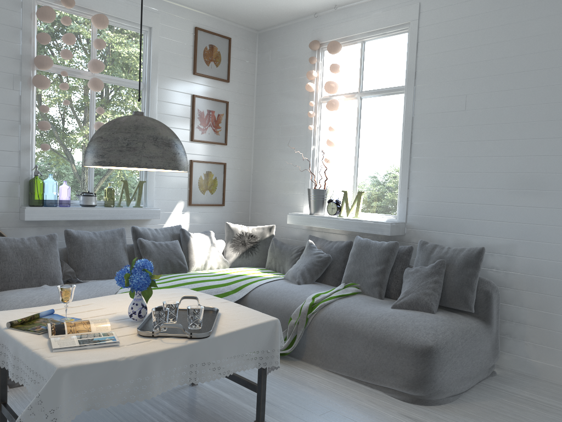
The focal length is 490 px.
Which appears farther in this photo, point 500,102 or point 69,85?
point 69,85

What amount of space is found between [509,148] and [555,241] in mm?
911

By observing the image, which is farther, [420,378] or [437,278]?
[437,278]

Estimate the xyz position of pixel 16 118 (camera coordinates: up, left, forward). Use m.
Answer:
(0.98, 2.57, 4.74)

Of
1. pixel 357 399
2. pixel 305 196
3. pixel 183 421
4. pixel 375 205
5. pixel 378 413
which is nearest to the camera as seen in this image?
pixel 183 421

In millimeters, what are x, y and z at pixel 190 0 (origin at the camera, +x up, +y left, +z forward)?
(2587, 1067, 5754)

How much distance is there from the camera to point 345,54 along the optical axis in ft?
19.0

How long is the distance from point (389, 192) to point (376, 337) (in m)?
2.05

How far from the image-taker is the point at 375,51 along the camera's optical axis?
216 inches

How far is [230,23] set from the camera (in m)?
6.42

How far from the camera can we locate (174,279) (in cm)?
493

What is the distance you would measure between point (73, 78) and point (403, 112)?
352 cm

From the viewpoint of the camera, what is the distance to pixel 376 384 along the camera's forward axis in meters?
3.78

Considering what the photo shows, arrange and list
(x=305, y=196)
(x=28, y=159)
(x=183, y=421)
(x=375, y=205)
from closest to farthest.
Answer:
(x=183, y=421), (x=28, y=159), (x=375, y=205), (x=305, y=196)

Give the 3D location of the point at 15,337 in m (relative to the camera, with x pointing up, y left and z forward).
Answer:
(-0.58, 1.32, 2.42)

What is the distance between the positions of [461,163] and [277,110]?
2.71m

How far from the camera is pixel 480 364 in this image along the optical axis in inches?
157

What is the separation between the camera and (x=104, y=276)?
15.9ft

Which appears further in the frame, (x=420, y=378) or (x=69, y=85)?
(x=69, y=85)

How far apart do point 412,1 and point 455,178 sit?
1.92 metres

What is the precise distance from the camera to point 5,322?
2.67m

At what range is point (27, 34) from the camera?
474 centimetres

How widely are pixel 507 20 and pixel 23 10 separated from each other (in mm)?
4547
